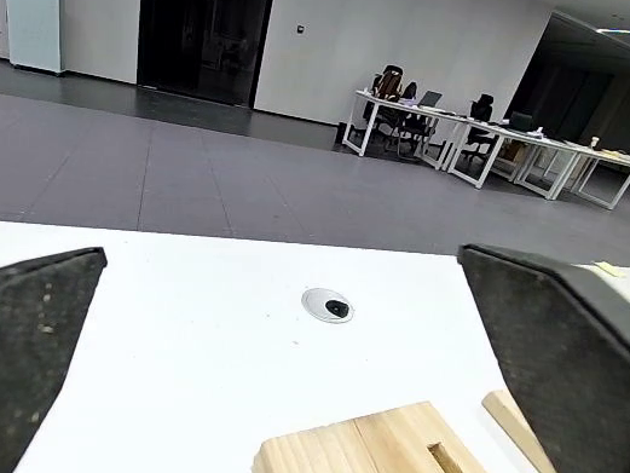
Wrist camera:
Operator: ok so point x=526, y=416 and point x=500, y=430, which one is further away from the camera in this shot
Tell me briefly.
Robot: My answer is point x=500, y=430.
Operator: distance from camera to point x=248, y=321? In centimeters, please. Tell me briefly.
Robot: It's 35.5 cm away.
Operator: How far is point x=208, y=428 from me, looking through this camera? In centimeters, please. Tell me briefly.
Robot: Roughly 24.3 cm from the viewpoint.
Operator: How far is it from point x=500, y=430 over to point x=248, y=321? In centimeters, please. Tell me briefly.
Robot: About 24.2 cm, straight-line.
Operator: What distance separates point x=334, y=349 from the camera? In centimeters, please. Tell me briefly.
Robot: 35.2 cm, roughly.
Operator: How far back from the lens is point x=554, y=271? In centimeters, please. Tell me briefly.
Robot: Estimated at 6.6 cm.
